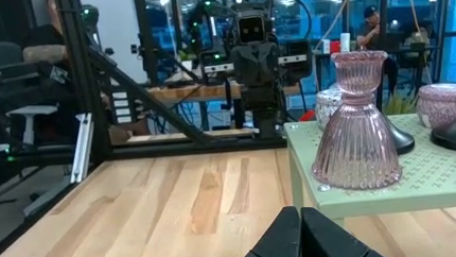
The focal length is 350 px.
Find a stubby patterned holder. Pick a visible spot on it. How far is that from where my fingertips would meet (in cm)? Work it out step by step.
Where the fingertips would meet: at (307, 226), depth ≈ 10.9 cm
Stubby patterned holder: at (355, 164), depth ≈ 24.1 cm
Ahead = object depth − fingertip depth = 24.1 − 10.9 = 13.2 cm
Right of the fingertips ≈ 4.7 cm
Down from the fingertips ≈ -2.1 cm
Distance = √(ahead² + right² + down²) = √(13.2² + 4.7² + (-2.1)²) = 14.2 cm
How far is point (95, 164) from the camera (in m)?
0.738
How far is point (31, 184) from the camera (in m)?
2.894
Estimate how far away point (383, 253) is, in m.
0.394
